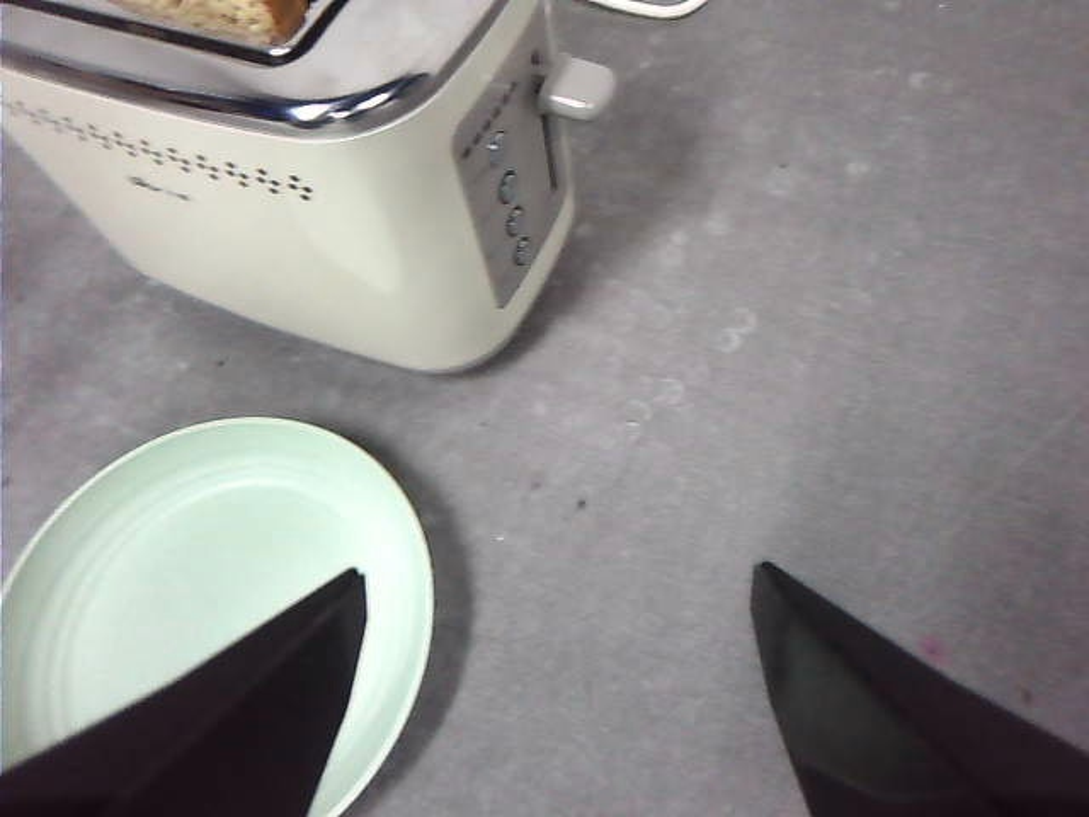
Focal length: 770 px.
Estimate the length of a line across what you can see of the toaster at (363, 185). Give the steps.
Physical span ~ 24.0 cm
Edges: (58, 185), (570, 185)
Span in pixels = 570 - 58 = 512 px
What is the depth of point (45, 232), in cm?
48.2
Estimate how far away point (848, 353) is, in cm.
39.0
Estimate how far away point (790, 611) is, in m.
0.103
